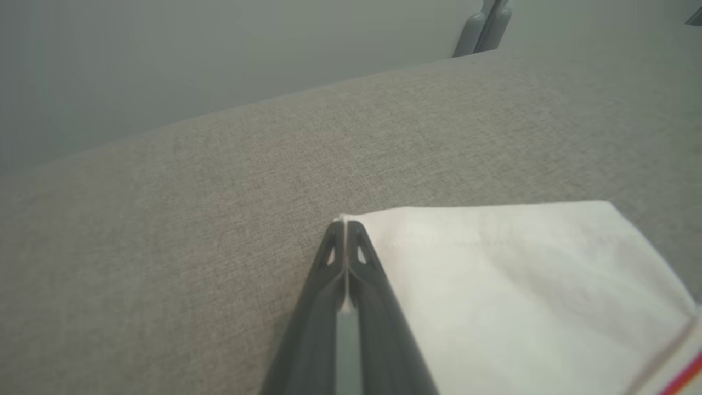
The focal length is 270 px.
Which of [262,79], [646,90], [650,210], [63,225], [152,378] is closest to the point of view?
[152,378]

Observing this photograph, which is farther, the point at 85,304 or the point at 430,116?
the point at 430,116

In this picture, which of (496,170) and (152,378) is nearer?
(152,378)

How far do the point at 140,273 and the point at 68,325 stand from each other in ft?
0.089

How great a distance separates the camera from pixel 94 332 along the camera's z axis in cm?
8.7

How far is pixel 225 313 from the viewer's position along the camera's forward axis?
0.305ft

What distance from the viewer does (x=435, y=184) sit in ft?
0.428

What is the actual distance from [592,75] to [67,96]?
542mm

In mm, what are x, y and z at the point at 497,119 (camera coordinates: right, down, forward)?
(89, -55, 163)

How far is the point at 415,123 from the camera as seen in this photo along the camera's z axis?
0.155 m

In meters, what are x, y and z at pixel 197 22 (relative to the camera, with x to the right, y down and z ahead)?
(-0.174, -0.212, 0.295)

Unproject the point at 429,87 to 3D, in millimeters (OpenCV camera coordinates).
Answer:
(52, -82, 179)

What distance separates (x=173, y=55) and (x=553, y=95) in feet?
1.281

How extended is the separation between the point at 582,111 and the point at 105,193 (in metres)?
0.280

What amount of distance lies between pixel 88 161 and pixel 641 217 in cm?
28.3

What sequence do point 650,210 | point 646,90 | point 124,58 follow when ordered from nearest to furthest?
point 650,210 → point 646,90 → point 124,58

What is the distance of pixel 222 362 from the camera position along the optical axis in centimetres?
8.5

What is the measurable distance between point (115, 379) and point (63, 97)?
40.0 cm

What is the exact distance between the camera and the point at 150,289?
0.096 meters

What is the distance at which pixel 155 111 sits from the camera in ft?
1.150

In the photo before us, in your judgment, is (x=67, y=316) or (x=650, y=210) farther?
(x=650, y=210)

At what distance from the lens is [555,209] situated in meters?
0.128

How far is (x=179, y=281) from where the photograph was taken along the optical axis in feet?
0.321
